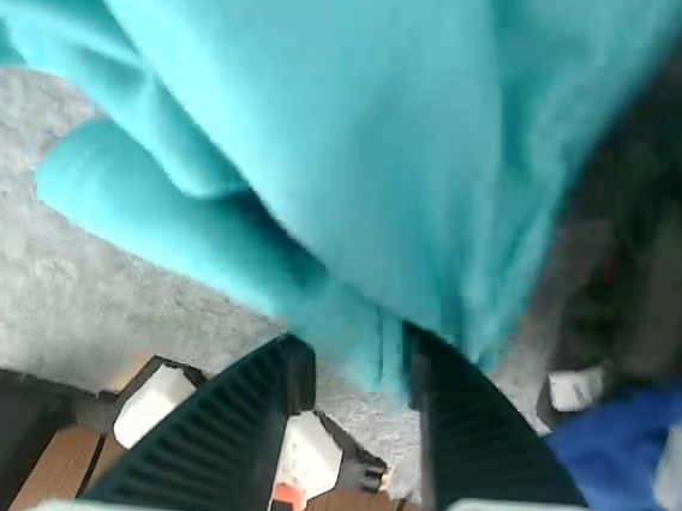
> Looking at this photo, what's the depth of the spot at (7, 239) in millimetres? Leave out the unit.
205
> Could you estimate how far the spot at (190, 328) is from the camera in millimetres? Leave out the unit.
217
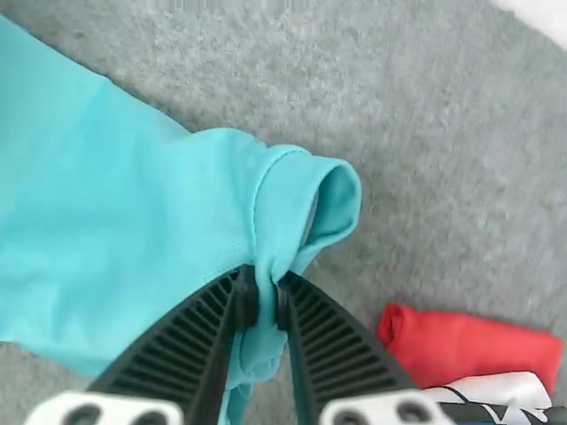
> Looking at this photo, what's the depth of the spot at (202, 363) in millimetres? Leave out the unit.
90
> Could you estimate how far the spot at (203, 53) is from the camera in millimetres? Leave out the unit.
267
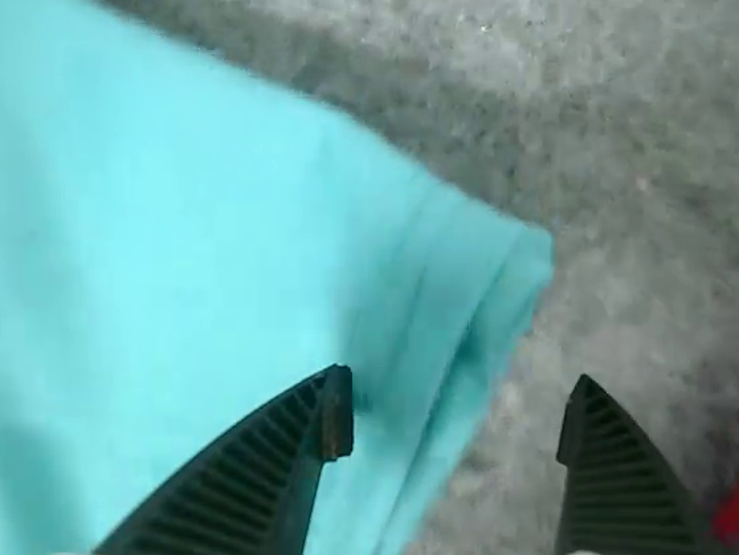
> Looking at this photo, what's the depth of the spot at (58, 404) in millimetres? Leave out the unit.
161
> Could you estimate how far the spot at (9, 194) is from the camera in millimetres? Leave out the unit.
146
